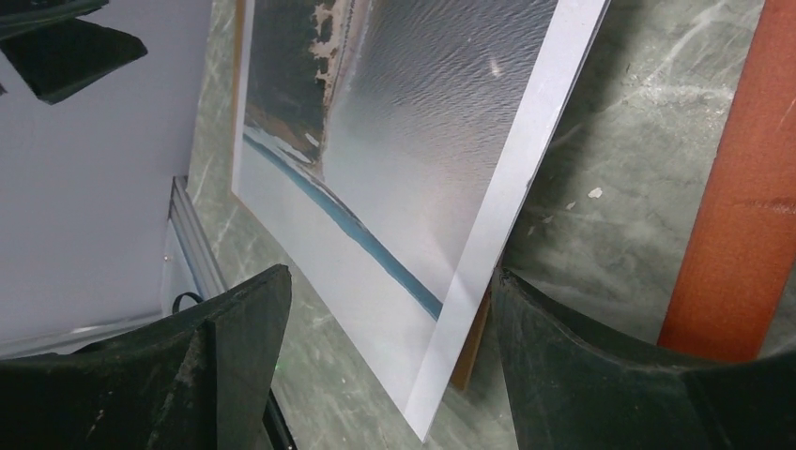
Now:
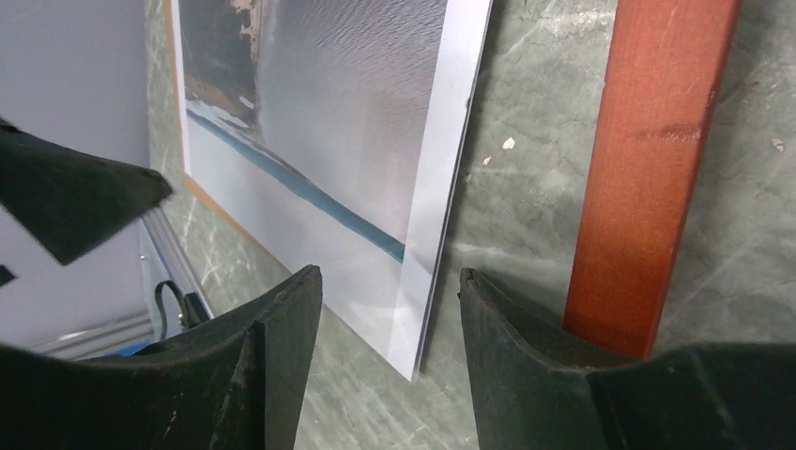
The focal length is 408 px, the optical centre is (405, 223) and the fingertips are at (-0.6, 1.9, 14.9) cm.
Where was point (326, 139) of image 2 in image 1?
[386, 187]
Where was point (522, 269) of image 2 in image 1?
[597, 309]
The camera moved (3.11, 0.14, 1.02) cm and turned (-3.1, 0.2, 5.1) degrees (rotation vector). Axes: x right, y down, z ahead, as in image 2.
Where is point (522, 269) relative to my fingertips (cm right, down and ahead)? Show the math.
Same point in image 1: (597, 309)
Lens distortion: small
With the camera's turn undone = (597, 309) rotated by (3.1, -0.2, -5.1) degrees = (599, 269)
Parallax in x = 599 − 522 = 77 px
Pixels from centre = 599 − 405 = 194 px
Depth = (focal length × move right − pixels from centre × move ahead) / parallax = (408 × 3.11 − 194 × 1.02) / 77 = (1268.88 − 197.88) / 77 = 1071 / 77 = 13.9 cm
Right of the camera = (x − centre x) × depth / focal length = (522 − 405) × 13.9 / 408 = 4.0 cm
Down from the camera = (y − centre y) × depth / focal length = (269 − 223) × 13.9 / 408 = 1.6 cm
From the fingertips = (right, down, depth) − fingertips = (4.0, 1.6, 13.9) − (-0.6, 1.9, 14.9) = (4.6, -0.3, -1.0) cm
Between the fingers? maybe
